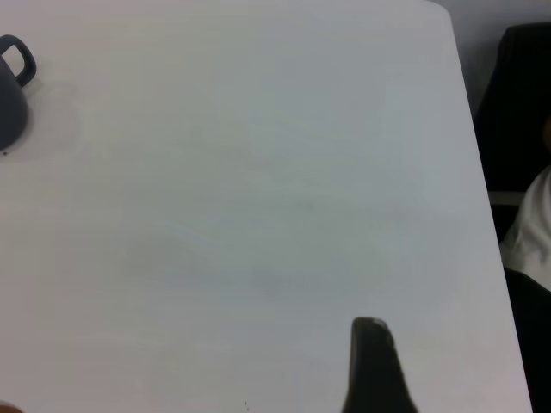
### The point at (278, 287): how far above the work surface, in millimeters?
Its height is 0mm.

